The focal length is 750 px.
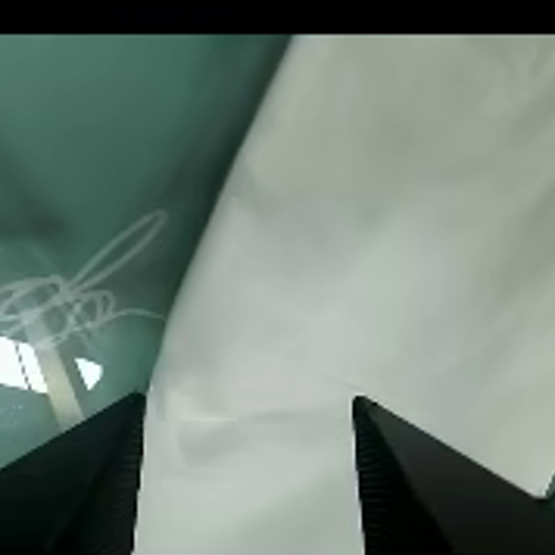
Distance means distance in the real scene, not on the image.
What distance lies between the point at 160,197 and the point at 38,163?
0.03m

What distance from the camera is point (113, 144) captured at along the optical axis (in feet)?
0.53

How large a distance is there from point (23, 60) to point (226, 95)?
4.9 centimetres

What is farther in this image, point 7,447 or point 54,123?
point 7,447

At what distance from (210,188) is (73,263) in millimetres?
39

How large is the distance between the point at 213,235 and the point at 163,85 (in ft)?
0.16

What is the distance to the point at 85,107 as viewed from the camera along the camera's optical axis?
5.95 inches

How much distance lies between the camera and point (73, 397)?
201 millimetres

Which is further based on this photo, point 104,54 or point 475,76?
point 475,76

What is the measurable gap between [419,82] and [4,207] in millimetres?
122

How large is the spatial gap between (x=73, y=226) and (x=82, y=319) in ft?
0.10

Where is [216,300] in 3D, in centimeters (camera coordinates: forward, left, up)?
(21.4, 1.7, -0.7)

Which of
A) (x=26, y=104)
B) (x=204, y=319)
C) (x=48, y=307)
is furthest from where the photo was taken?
(x=204, y=319)

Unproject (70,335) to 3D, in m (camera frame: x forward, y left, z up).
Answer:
(0.185, 0.052, -0.014)

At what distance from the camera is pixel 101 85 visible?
150mm

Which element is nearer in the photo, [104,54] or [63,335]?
[104,54]

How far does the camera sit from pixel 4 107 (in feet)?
0.46

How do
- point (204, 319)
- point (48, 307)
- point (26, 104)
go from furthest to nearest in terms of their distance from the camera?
point (204, 319), point (48, 307), point (26, 104)

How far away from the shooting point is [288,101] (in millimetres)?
187

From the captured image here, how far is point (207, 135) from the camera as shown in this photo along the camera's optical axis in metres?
0.18

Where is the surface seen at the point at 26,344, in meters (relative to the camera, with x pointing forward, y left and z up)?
(0.178, 0.060, -0.016)

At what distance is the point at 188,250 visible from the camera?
0.642 ft

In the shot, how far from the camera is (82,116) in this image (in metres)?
0.15
